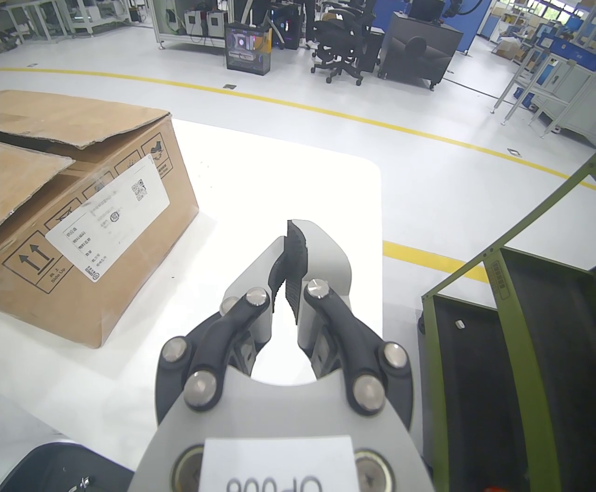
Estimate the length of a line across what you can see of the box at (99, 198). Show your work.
Real size ≈ 28.4 cm
Opposite edges: (99, 100), (99, 346)
Size in the image = 346 - 100 = 246 px
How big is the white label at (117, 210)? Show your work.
Real size ≈ 12.5 cm
Opposite edges: (68, 260), (157, 171)
Size in the image = sqrt((157 - 68)^2 + (260 - 171)^2) = 126 px
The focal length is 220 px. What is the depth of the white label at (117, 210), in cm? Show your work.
Depth = focal length * real size / size in the image = 220 * 12.5 / 126 = 21.8 cm
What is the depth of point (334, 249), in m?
0.110
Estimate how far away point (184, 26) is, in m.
2.780
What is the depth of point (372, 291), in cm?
32.2
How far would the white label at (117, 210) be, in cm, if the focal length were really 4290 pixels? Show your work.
Depth = focal length * real size / size in the image = 4290 * 12.5 / 126 = 425.6 cm
